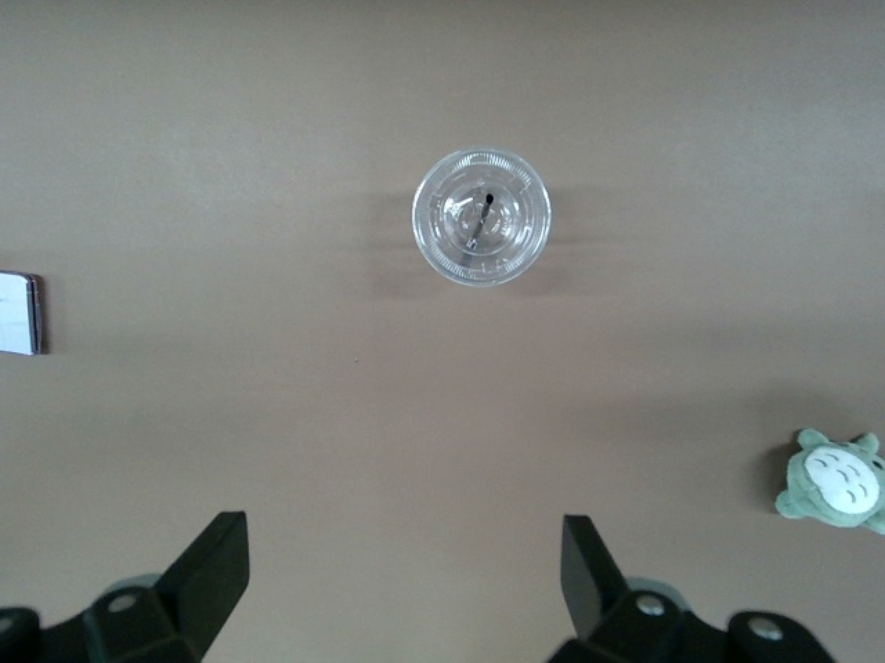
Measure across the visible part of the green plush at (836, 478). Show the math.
Physical size ~ 7.9 cm
Opposite edges: (829, 524), (842, 442)
Size in the image = sqrt((842 - 829)**2 + (524 - 442)**2) = 83 px
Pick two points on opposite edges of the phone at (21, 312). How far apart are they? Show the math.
Physical size ~ 8.5 cm
Opposite edges: (21, 272), (21, 352)
Size in the image = 352 - 272 = 80 px
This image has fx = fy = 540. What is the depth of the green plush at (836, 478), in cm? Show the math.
Distance = focal length * physical size / size in the image = 540 * 7.9 / 83 = 51.4 cm
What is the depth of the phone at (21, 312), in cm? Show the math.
Distance = focal length * physical size / size in the image = 540 * 8.5 / 80 = 57.4 cm
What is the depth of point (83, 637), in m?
0.098
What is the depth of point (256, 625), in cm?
62.9
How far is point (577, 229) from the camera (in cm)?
51.7
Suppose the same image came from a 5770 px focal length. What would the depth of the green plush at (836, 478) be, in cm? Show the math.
Distance = focal length * physical size / size in the image = 5770 * 7.9 / 83 = 549.2 cm
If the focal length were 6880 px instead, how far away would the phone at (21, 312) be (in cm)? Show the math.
Distance = focal length * physical size / size in the image = 6880 * 8.5 / 80 = 731.0 cm
